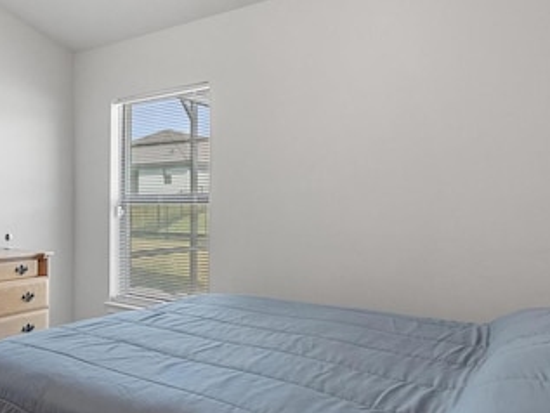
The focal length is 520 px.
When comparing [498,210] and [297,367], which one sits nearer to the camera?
[297,367]

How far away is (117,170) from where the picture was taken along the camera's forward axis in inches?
142

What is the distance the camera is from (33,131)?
3417 mm

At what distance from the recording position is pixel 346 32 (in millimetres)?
2732

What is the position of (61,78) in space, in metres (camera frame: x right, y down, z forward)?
(-1.59, -0.96, 3.63)

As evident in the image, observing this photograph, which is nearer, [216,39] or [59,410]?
[59,410]

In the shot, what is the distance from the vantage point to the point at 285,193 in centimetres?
291

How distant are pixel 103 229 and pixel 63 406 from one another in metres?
2.50

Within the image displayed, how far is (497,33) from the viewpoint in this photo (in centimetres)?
242

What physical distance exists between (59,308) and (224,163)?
1729 millimetres

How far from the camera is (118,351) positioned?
154 centimetres

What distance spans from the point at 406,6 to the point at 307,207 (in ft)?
3.52

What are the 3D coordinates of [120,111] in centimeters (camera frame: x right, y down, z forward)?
(-112, -69, 361)

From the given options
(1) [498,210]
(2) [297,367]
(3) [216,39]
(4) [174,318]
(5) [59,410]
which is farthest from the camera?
(3) [216,39]

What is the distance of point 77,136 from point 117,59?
66 cm

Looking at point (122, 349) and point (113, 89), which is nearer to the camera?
point (122, 349)

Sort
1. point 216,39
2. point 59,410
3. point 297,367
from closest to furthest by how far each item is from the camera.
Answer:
point 59,410, point 297,367, point 216,39

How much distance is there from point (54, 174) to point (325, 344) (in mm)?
2620

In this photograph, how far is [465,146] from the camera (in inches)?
98.0

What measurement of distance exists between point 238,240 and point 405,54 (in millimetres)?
1312

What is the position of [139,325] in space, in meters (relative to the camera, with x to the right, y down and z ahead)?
(-0.51, 0.45, 1.89)

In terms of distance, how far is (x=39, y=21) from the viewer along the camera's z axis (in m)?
3.33

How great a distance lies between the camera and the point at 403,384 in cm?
143
